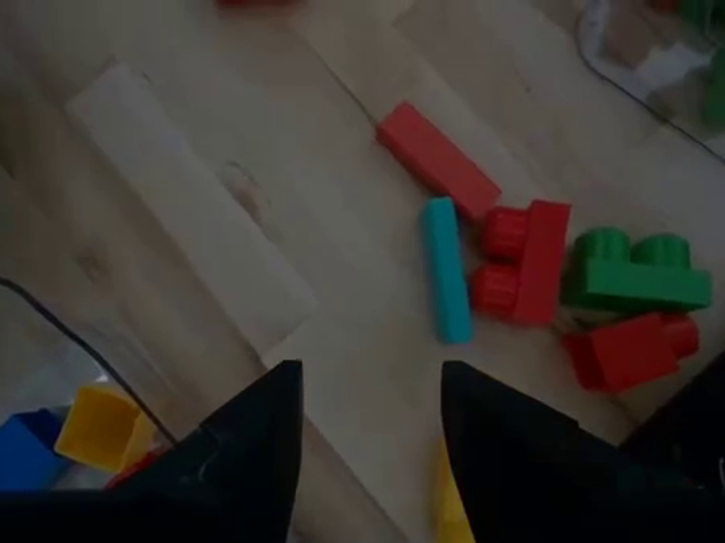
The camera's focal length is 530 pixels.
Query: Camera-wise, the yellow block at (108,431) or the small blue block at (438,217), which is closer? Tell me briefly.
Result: The closer one is the yellow block.
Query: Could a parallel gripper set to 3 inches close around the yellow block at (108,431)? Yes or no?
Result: Yes.
